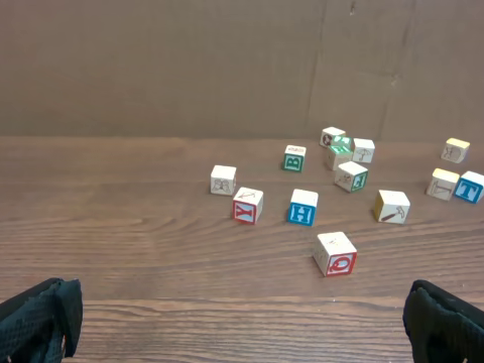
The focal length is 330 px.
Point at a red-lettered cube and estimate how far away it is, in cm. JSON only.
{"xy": [336, 253], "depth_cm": 31.2}
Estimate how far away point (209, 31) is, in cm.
54.3
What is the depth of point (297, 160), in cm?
50.2
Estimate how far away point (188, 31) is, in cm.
54.4
